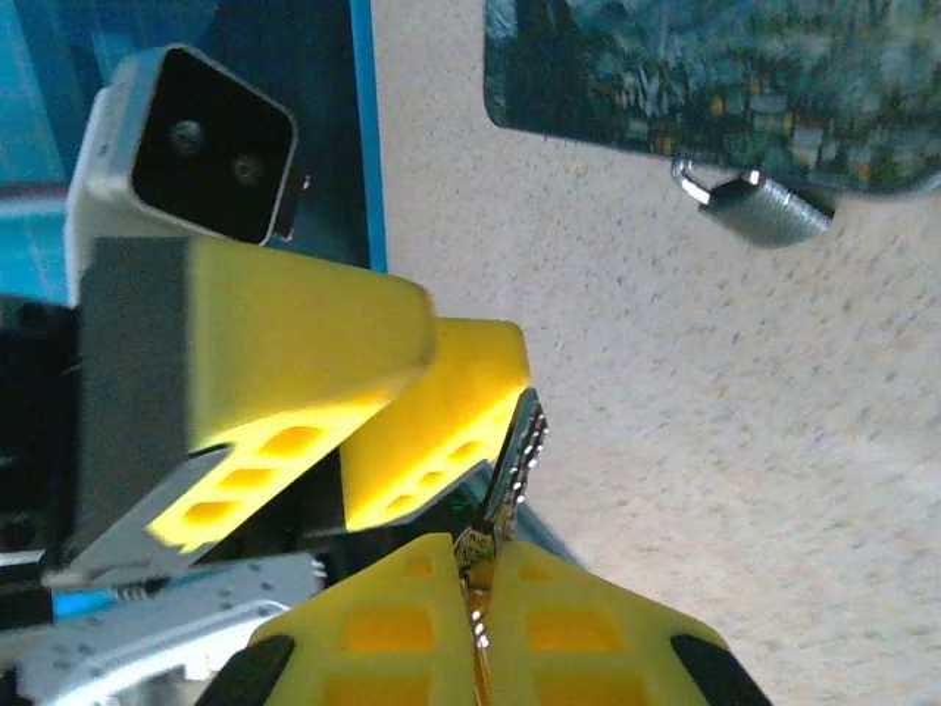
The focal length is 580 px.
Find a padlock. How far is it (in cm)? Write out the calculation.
Location: (760, 209)
Edge pixels: (673, 176), (824, 233)
Span in the image = √((824 - 673)² + (233 - 176)²) = 161 px
True span ≈ 5.1 cm
Depth = focal length × true span / span in the image = 580 × 5.1 / 161 = 18.4 cm
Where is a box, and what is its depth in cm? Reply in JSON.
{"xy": [706, 74], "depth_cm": 13.3}
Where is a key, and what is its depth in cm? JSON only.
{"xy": [510, 453], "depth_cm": 9.6}
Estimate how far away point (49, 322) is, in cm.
12.3
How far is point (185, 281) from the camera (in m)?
0.09
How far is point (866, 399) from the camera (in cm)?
18.7
